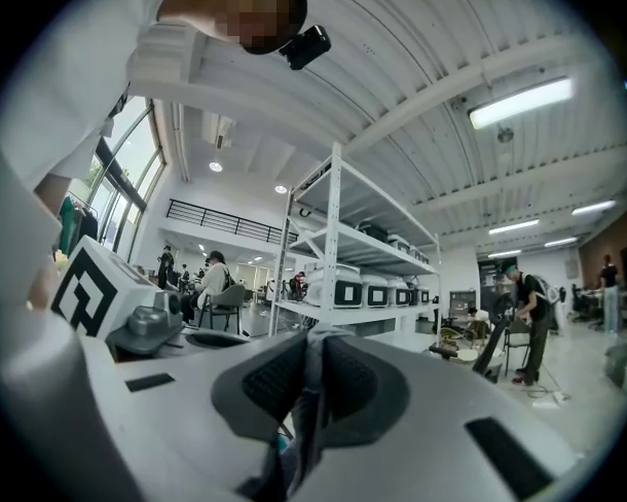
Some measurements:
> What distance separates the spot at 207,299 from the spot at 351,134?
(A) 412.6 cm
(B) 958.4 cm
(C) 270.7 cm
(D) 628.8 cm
C
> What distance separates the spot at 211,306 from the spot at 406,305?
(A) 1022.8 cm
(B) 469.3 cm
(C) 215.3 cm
C
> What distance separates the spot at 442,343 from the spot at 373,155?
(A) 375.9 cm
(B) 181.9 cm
A
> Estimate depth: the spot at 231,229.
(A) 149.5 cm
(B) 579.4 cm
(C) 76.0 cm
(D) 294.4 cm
B
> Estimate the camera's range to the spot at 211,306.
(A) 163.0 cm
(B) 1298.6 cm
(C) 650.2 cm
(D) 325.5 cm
A
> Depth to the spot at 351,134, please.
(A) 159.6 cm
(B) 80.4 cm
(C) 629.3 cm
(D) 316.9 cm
A
